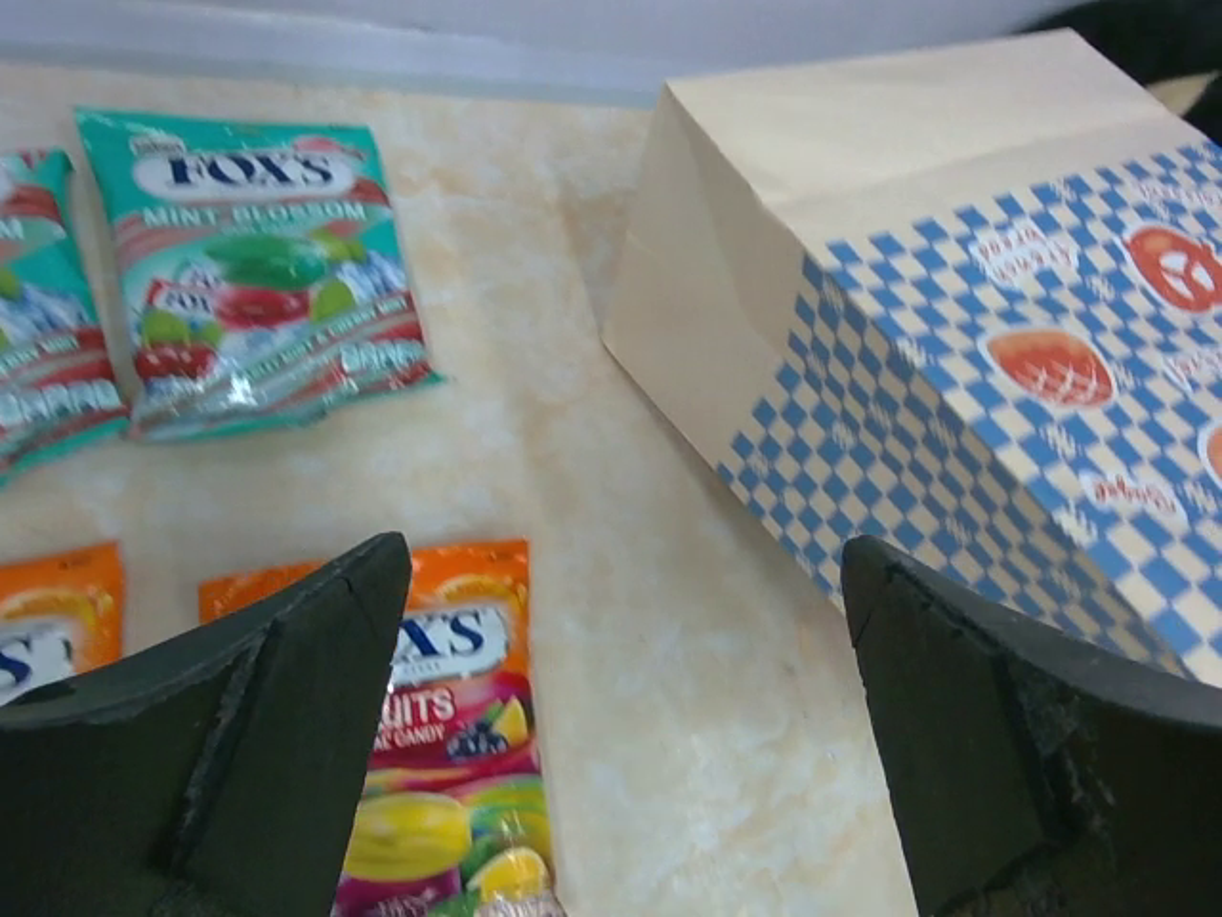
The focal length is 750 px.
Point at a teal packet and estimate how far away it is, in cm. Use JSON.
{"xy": [264, 281], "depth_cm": 33.3}
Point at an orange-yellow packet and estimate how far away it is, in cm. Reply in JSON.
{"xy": [451, 831], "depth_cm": 28.4}
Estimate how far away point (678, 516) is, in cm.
39.6
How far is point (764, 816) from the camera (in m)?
0.356
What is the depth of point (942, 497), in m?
0.255
